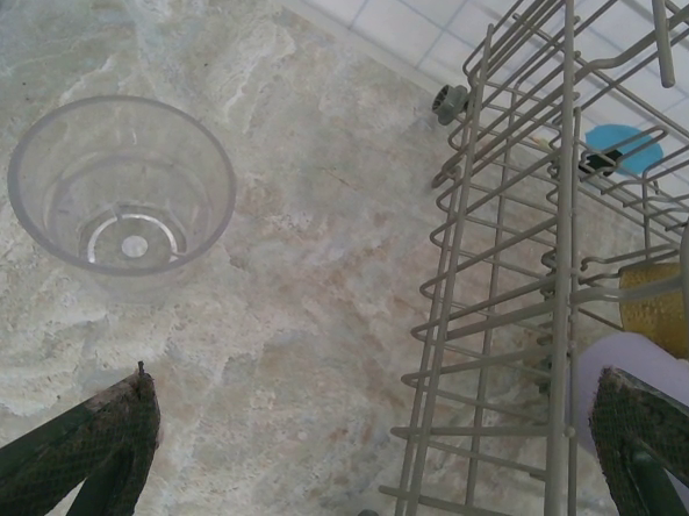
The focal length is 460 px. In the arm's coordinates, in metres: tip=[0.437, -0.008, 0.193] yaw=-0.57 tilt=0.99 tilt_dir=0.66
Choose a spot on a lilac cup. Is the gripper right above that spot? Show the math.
Lilac cup: pixel (628, 356)
Going straight down, the gripper lands at: (223, 429)
Offset right in the picture ~ 0.228 m
Offset up in the picture ~ 0.041 m
Picture right, in the arm's axes = (cos(yaw), sin(yaw)) = (cos(-0.57), sin(-0.57)) = (0.842, -0.540)
Picture up, in the arm's axes = (-sin(yaw), cos(yaw)) = (0.540, 0.842)
Move = offset right * picture right + offset up * picture up = 0.228 * (0.842, -0.540) + 0.041 * (0.540, 0.842) = (0.214, -0.089) m
Goal = tip + move = (0.437, -0.008) + (0.214, -0.089) = (0.651, -0.097) m
Length of the move = sqrt(0.214**2 + (-0.089)**2) = 0.232 m
Lined up (within 0.02 m)? 0.232 >= 0.02, so no
